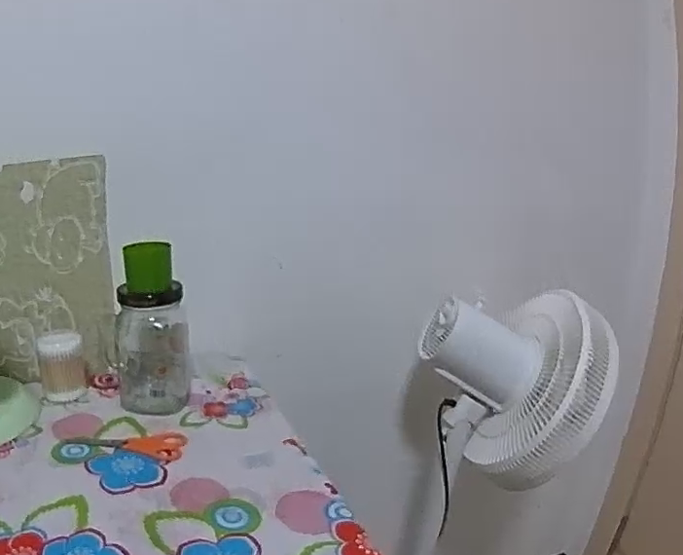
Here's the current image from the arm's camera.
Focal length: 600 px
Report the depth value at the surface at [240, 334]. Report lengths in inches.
31.8 in

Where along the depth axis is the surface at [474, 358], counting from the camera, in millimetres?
770 mm

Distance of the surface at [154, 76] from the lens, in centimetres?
67.8 cm

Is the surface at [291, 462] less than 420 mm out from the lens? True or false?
false

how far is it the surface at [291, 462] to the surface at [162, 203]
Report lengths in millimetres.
361 mm

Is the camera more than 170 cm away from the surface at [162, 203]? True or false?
false

